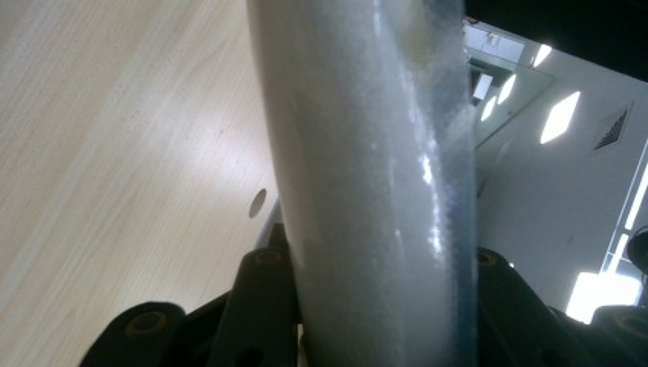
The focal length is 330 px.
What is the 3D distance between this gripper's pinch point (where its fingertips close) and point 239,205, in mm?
365

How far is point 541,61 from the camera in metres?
2.56

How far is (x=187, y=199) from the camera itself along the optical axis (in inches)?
12.73

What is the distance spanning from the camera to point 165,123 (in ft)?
0.83

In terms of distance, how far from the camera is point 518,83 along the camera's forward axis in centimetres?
267.4

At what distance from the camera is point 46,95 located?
16.3 centimetres

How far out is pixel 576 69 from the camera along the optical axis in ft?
7.20

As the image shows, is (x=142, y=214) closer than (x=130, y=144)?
No

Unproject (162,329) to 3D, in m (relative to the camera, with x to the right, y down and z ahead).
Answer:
(-0.030, 0.027, 0.061)

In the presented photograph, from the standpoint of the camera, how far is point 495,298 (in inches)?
2.59

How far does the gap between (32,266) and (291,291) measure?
0.683 ft

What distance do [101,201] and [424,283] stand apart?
233 mm

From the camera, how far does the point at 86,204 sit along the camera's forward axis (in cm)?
21.1

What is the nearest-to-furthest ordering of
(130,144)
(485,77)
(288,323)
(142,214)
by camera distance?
(288,323), (130,144), (142,214), (485,77)

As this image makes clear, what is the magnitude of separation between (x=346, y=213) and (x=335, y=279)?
0.01 meters

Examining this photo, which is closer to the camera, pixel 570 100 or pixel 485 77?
pixel 570 100

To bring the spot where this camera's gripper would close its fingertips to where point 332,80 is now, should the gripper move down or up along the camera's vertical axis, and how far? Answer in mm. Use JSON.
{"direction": "up", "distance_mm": 24}

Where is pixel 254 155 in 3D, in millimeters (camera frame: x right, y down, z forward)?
(-90, -37, 433)

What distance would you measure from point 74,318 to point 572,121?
2575 mm

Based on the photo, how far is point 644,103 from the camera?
5.617 ft

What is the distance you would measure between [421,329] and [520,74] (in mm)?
3222

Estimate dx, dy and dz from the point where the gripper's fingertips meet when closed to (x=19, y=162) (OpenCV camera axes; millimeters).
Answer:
(-160, -17, 51)

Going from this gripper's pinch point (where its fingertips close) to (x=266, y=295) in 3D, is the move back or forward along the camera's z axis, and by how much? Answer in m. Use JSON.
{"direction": "back", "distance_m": 0.046}

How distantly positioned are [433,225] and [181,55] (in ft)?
0.78

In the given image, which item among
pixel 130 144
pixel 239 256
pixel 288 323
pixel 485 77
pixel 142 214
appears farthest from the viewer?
pixel 485 77

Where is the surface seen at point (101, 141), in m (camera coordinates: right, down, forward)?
(-0.137, -0.026, 0.204)

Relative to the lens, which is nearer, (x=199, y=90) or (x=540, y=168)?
(x=199, y=90)
